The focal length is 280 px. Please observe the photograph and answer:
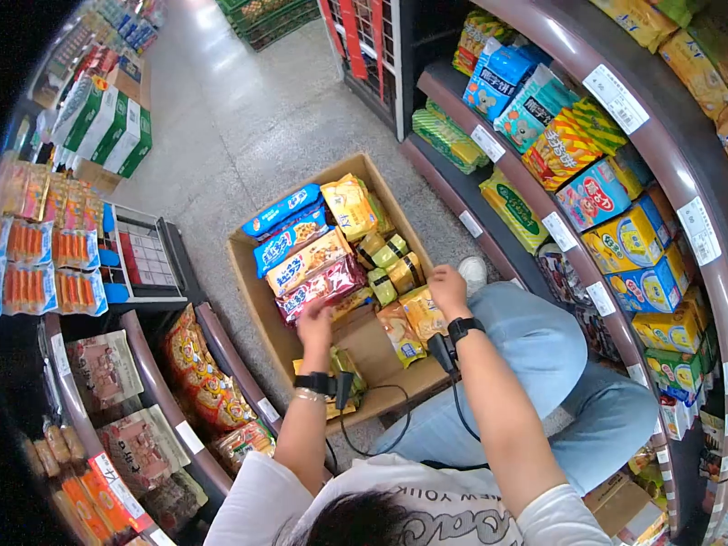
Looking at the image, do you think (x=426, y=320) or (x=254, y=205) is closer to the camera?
(x=426, y=320)

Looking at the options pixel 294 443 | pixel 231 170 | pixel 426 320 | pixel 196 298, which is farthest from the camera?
pixel 231 170

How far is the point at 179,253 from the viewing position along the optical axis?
0.977 metres

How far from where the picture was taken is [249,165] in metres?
0.989

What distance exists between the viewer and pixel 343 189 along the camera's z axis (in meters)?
0.648

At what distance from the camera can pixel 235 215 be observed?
3.221ft

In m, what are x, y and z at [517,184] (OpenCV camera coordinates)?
(0.297, -0.178, 0.474)

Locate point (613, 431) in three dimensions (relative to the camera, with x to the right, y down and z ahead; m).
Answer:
(0.406, 0.278, 0.273)

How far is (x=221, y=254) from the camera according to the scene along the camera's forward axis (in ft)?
3.271

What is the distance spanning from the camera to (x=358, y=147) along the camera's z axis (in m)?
0.920

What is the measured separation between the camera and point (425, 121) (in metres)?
0.685

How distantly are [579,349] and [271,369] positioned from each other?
0.917 meters

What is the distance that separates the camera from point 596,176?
0.295 m

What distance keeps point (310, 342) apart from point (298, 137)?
2.672ft

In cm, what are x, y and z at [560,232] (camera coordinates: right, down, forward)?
(36.8, -7.9, 43.6)

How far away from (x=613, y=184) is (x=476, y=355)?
0.338 metres

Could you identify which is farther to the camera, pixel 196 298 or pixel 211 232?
pixel 211 232

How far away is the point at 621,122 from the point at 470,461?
49.5 cm

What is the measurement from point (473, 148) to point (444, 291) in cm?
45.7

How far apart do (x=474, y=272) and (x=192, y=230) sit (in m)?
1.103

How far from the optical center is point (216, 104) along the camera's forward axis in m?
1.065

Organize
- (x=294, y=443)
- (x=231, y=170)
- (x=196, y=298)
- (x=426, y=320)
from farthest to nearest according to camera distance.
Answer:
1. (x=231, y=170)
2. (x=196, y=298)
3. (x=426, y=320)
4. (x=294, y=443)
